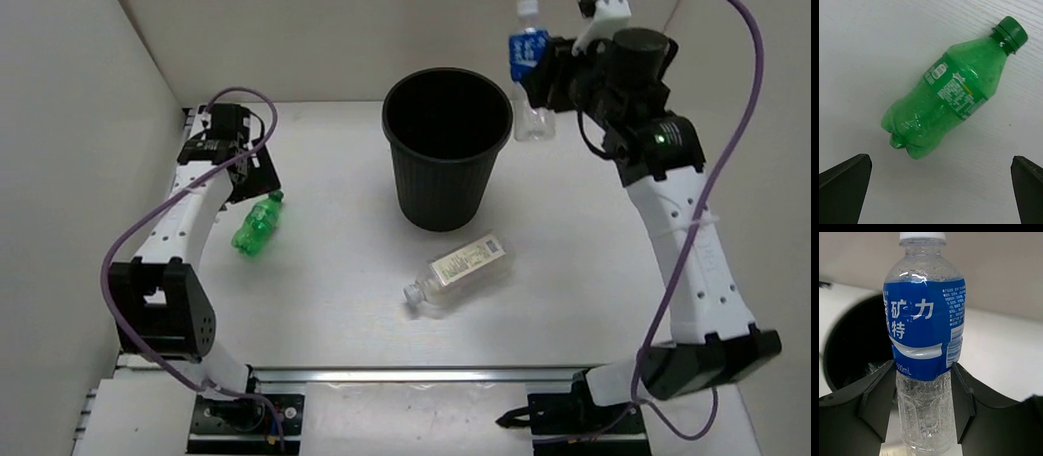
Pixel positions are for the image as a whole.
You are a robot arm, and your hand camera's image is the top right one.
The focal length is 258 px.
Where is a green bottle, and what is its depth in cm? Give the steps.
Position in the image: (950, 96)
Opposite edges: (894, 148), (1019, 23)
Size in pixels = sqrt((1019 - 894)**2 + (148 - 23)**2) = 177 px
True size ~ 16.4 cm
Distance = focal length * true size / size in pixels = 258 * 16.4 / 177 = 23.9 cm
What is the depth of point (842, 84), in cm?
28.5
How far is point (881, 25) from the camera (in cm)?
26.6
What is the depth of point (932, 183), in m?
0.317
